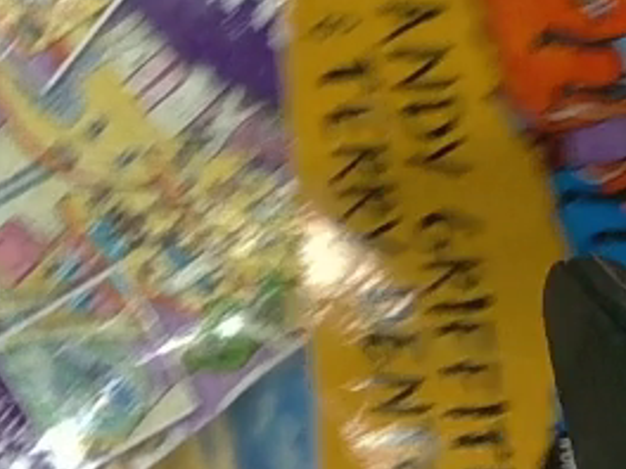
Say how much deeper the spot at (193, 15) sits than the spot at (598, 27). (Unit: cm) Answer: 3.8 centimeters
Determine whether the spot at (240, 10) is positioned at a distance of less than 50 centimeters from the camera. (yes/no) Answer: yes
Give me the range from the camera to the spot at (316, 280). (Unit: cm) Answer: 20.8 centimeters
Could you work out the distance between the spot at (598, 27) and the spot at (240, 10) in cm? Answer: 7.7 centimeters
